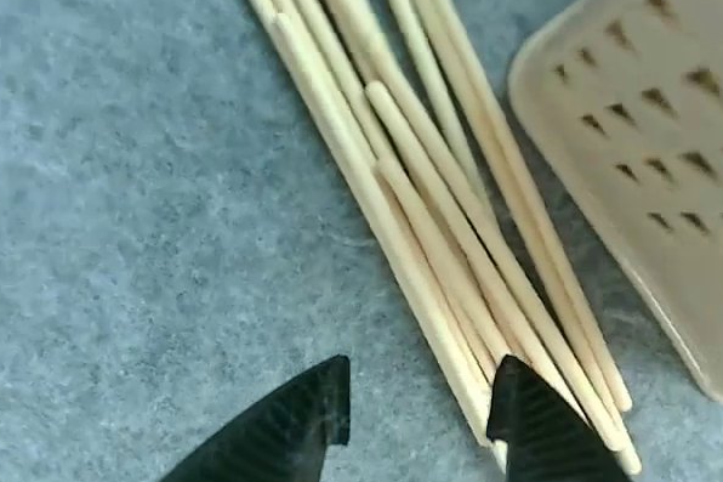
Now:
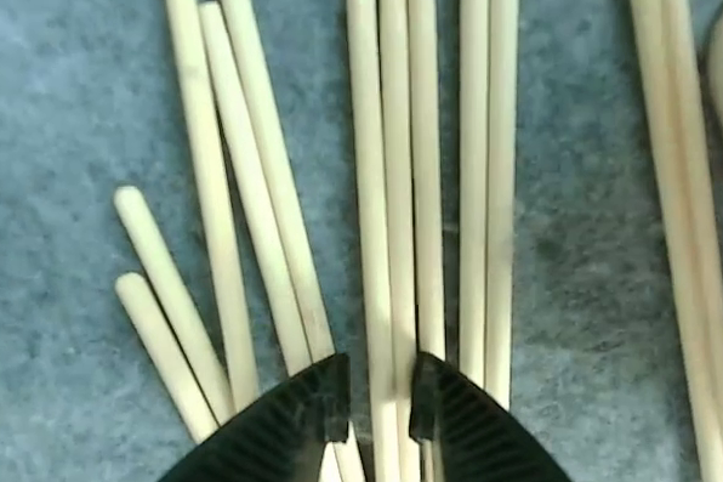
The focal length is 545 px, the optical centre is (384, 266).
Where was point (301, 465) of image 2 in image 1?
on the gripper
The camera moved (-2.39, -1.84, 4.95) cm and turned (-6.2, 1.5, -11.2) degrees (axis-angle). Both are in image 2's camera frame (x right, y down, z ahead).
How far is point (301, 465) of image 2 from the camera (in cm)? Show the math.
Same point in image 1: it moves with the camera, so can't triangulate
Estimated depth ≈ 9.5 cm
